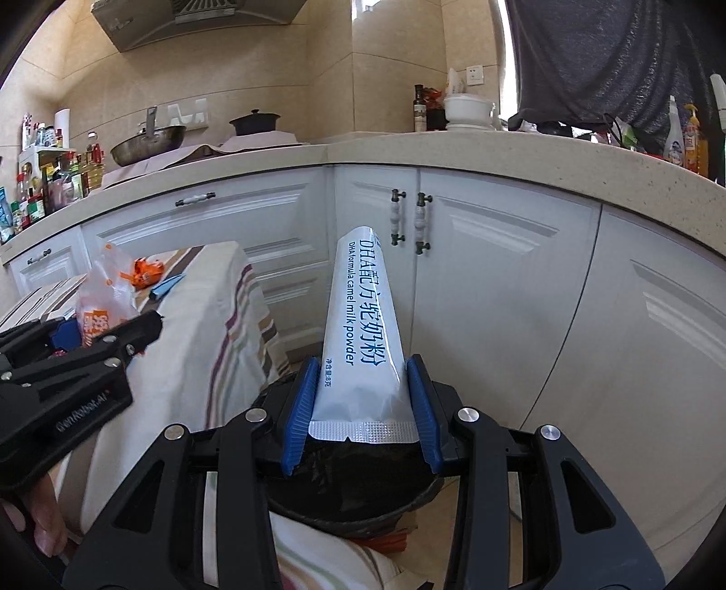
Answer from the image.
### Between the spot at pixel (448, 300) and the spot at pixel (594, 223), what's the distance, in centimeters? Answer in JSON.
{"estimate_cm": 31.1}

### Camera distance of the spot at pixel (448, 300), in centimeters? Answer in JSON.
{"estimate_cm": 51.1}

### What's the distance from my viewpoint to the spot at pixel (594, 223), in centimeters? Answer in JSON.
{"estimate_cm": 23.5}

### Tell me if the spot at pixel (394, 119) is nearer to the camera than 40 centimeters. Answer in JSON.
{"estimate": false}

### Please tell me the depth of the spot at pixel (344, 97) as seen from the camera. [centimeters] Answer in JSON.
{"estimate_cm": 82.4}

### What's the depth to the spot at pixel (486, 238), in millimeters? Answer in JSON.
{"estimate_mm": 396}

